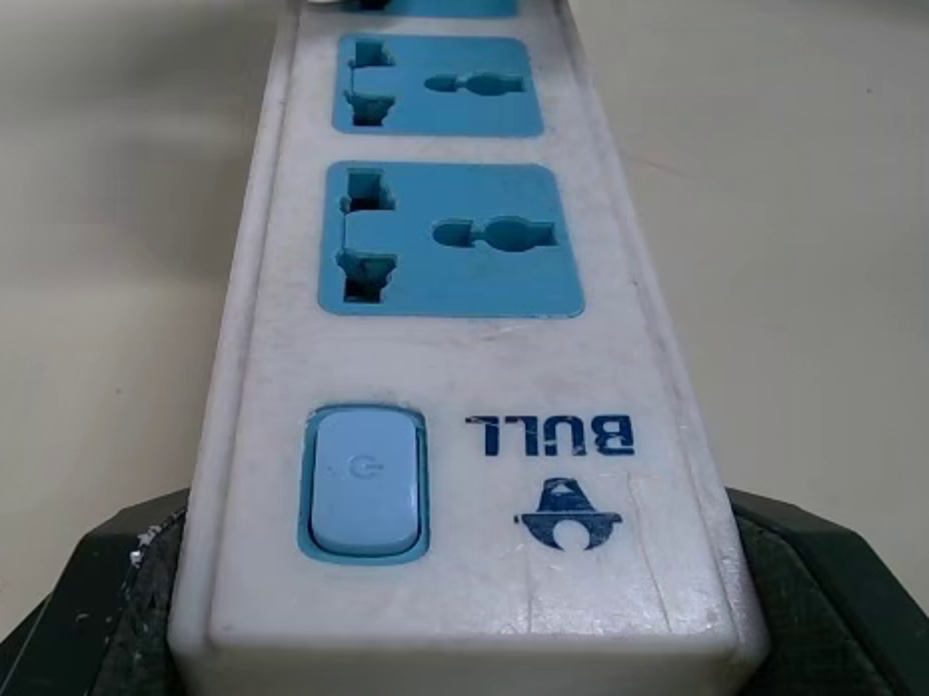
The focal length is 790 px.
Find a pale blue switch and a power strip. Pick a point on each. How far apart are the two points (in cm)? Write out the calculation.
Pale blue switch: at (364, 503), depth: about 7.8 cm
Power strip: at (462, 553), depth: about 7.6 cm
Gap across the image: about 1.0 cm
Depth gap = 7.8 - 7.6 = 0.2 cm
Straight-line distance = sqrt(gap across the image^2 + depth gap^2) = sqrt(1.0^2 + 0.2^2) = 1.0 cm
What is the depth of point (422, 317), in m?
0.094
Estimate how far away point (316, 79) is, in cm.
12.6
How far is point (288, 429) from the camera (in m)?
0.083
